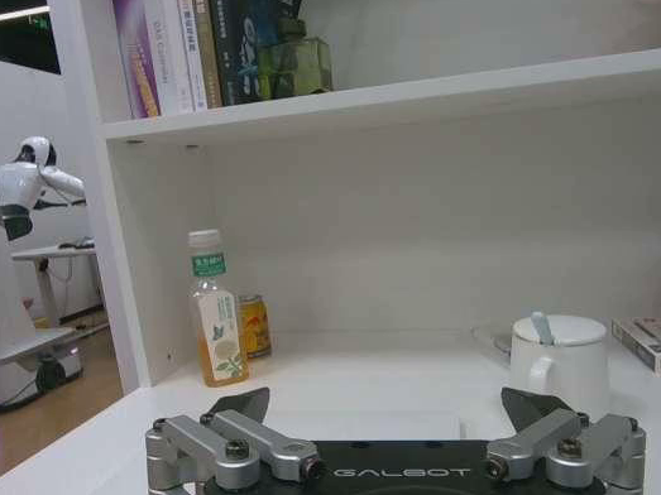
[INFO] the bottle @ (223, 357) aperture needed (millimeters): 56
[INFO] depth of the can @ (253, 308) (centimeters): 72.3
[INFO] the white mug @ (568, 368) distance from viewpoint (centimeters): 44.0
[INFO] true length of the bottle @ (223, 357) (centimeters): 20.0
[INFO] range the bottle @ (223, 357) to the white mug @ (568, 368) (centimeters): 41.6
